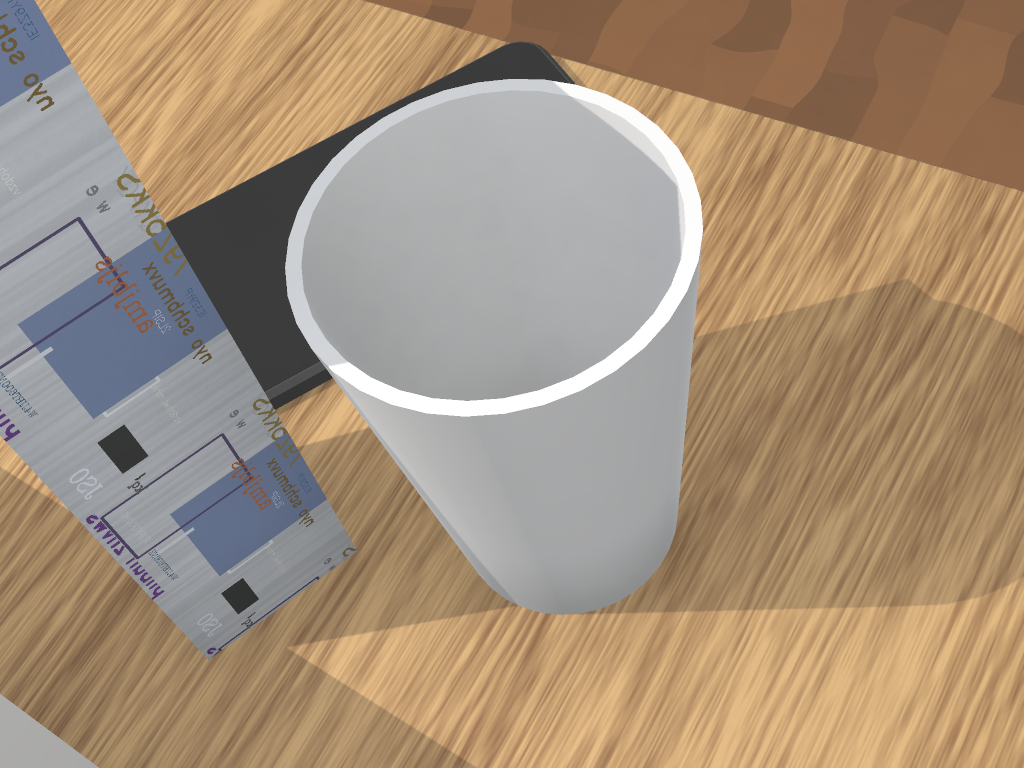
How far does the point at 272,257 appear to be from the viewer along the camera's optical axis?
15.33 inches

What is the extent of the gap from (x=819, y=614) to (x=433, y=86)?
193mm

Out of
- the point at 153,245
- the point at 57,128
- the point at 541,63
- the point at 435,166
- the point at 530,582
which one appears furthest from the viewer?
the point at 541,63

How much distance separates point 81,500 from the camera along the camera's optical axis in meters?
0.271

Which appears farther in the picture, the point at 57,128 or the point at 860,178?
the point at 860,178

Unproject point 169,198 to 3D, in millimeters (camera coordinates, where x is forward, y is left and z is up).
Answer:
(419, 102, 55)

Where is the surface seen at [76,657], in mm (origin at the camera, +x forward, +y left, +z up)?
(343, 106, -66)

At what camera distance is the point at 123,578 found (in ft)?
1.156

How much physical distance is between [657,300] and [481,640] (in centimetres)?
9.4

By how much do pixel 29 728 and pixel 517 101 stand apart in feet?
0.472

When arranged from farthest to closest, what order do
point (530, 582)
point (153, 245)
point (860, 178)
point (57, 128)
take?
point (860, 178), point (530, 582), point (153, 245), point (57, 128)

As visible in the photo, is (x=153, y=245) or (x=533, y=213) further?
(x=533, y=213)

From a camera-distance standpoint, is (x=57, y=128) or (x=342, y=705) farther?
(x=342, y=705)

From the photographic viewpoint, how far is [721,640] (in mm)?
318

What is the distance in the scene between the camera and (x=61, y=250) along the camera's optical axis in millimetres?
228

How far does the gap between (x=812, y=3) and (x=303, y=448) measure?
1116 mm

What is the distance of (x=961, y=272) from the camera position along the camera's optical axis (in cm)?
36.0

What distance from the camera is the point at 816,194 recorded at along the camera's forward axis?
38.1cm

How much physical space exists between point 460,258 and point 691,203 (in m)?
0.068

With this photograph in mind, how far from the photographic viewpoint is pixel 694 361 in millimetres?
359

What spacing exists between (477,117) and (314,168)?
140 mm

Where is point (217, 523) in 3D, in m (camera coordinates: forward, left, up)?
(0.302, 0.063, -0.030)

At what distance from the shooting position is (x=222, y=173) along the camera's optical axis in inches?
16.57
